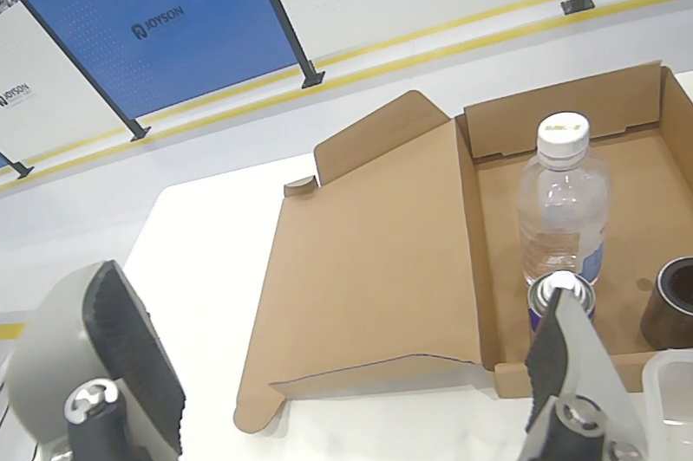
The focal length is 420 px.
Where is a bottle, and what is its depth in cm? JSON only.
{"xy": [565, 183], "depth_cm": 27.8}
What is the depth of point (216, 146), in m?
2.541
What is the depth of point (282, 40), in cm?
246.3
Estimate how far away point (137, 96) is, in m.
2.957
